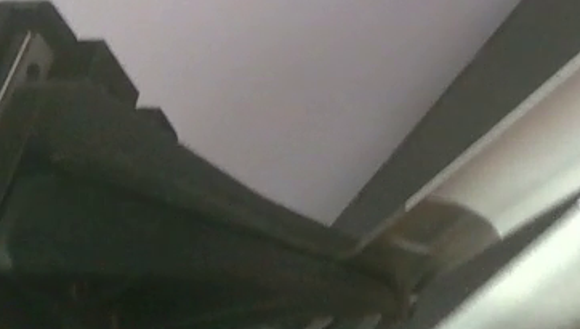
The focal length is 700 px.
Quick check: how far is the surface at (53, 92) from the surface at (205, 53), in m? Around 0.478 m
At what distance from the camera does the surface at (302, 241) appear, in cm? Around 16.8 cm
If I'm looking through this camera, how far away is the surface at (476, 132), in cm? Around 57.6 cm
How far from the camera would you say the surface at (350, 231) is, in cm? Around 62.0 cm
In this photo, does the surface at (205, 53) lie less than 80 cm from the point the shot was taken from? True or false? True
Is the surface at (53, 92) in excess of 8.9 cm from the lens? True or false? True
